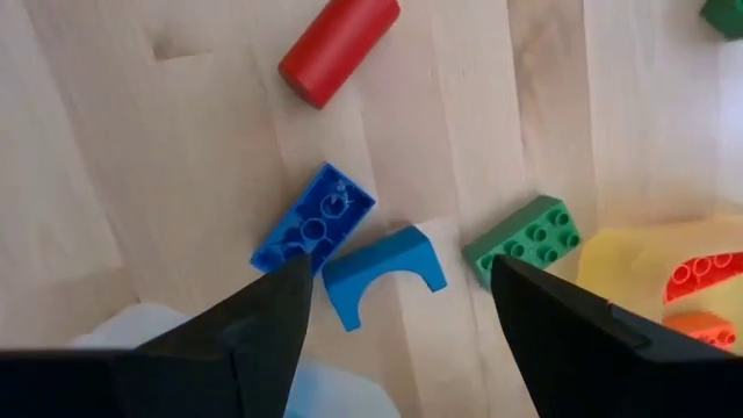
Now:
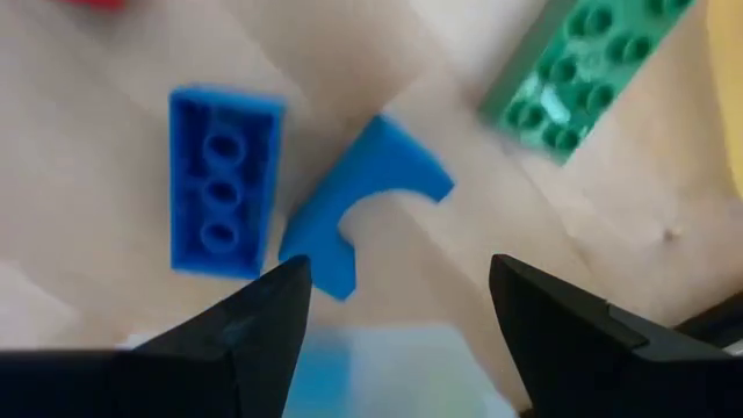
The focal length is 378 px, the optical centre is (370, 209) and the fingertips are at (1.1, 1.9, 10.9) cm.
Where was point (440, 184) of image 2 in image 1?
[439, 281]
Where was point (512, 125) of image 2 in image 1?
[483, 267]
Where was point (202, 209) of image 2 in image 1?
[295, 234]
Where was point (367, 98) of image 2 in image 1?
[408, 216]
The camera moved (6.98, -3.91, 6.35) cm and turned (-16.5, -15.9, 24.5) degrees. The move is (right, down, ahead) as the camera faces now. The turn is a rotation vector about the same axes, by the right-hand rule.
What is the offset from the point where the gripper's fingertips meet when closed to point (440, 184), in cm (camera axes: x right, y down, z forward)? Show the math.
Same point in image 1: (439, 281)
Lens distortion: small
Corrected for the turn = (439, 281) rotated by (16.5, 15.9, -24.5) degrees = (556, 113)
Shift in x = 556 - 440 = 116 px
Pixels from centre = 556 - 370 = 186 px
Depth = (focal length · move right - pixels from centre · move ahead) / shift = (378 · 6.98 - 186 · 6.35) / 116 = (2638.44 - 1181.1) / 116 = 1457.34 / 116 = 12.6 cm
Right of the camera = (x - centre x) · depth / focal length = (440 - 370) · 12.6 / 378 = 2.3 cm
Down from the camera = (y - centre y) · depth / focal length = (184 - 209) · 12.6 / 378 = -0.8 cm
From the fingertips = (right, down, depth) - fingertips = (2.3, -0.8, 12.6) - (1.1, 1.9, 10.9) = (1.2, -2.7, 1.7) cm
If I closed now, would that point be between the fingertips? no
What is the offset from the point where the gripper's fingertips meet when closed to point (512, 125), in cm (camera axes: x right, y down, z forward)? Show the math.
Same point in image 1: (483, 267)
Lens distortion: small
Corrected for the turn = (483, 267) rotated by (16.5, 15.9, -24.5) degrees = (604, 75)
Shift in x = 604 - 512 = 92 px
Pixels from centre = 604 - 370 = 234 px
Depth = (focal length · move right - pixels from centre · move ahead) / shift = (378 · 6.98 - 234 · 6.35) / 92 = (2638.44 - 1485.9) / 92 = 1152.54 / 92 = 12.5 cm
Right of the camera = (x - centre x) · depth / focal length = (512 - 370) · 12.5 / 378 = 4.7 cm
Down from the camera = (y - centre y) · depth / focal length = (125 - 209) · 12.5 / 378 = -2.8 cm
From the fingertips = (right, down, depth) - fingertips = (4.7, -2.8, 12.5) - (1.1, 1.9, 10.9) = (3.6, -4.7, 1.6) cm
If I closed now, would that point be between the fingertips? no
